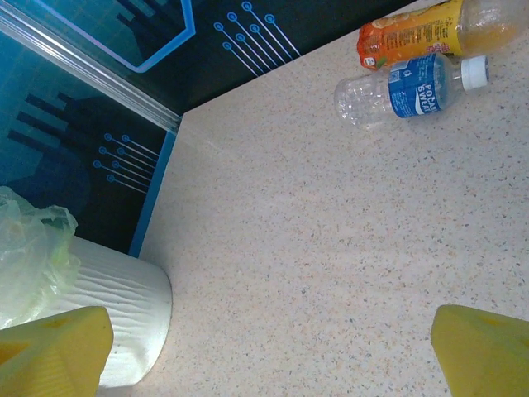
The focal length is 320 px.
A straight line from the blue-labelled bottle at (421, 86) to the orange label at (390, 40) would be 9.4 centimetres long.
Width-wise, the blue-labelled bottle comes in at 6.0 centimetres.
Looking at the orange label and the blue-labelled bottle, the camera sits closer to the blue-labelled bottle.
